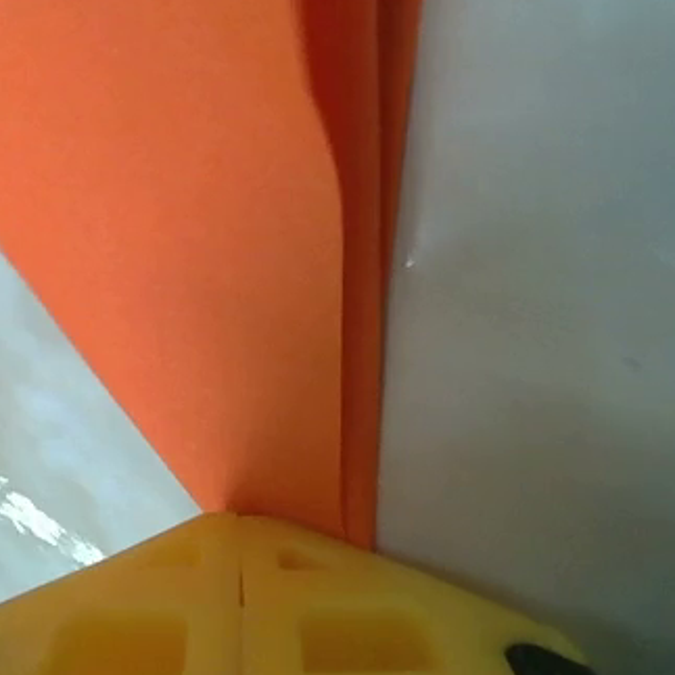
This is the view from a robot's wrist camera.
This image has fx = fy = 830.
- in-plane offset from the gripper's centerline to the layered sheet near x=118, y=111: left: 12 mm, up: 50 mm
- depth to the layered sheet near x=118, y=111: 78 mm
